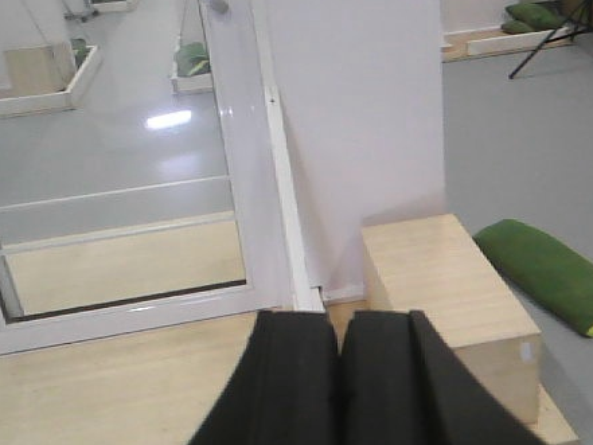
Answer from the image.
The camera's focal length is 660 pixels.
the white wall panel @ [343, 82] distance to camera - 1.49 meters
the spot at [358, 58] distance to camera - 1.47 meters
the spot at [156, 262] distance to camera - 1.66 meters
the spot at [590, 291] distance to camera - 1.56 meters
